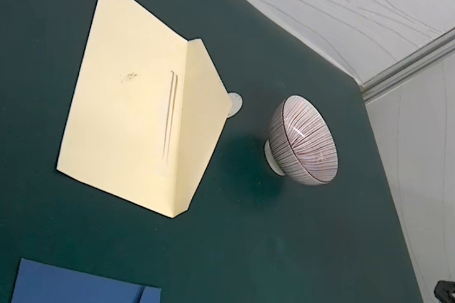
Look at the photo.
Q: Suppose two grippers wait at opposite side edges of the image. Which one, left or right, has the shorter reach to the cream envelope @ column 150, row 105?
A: Left
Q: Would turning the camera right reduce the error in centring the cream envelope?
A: No
